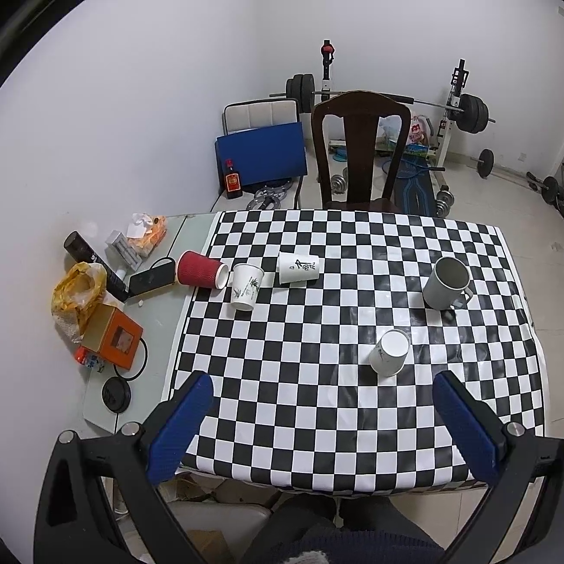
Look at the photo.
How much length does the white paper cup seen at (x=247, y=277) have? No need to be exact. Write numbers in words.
Ten centimetres
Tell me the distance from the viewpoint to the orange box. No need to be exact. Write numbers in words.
Forty-four centimetres
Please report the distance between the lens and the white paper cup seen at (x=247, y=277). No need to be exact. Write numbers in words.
Fifty-four centimetres
